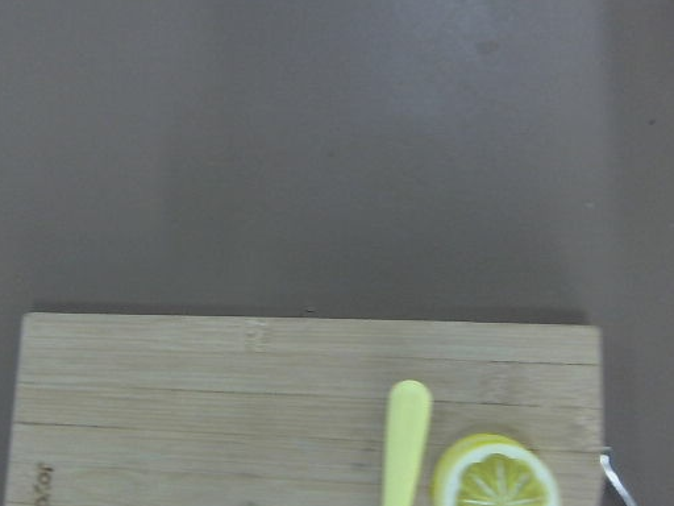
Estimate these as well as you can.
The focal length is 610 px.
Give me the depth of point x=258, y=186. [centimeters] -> Point x=258, y=186 sits about 37.4cm away.
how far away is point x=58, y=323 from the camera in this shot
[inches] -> Roughly 14.1in.
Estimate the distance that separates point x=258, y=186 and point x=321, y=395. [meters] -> Straight line: 0.131m.
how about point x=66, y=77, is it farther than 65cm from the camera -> No.
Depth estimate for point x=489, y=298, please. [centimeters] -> I'd say 35.4cm.
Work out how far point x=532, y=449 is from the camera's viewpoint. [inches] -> Its depth is about 12.9in.
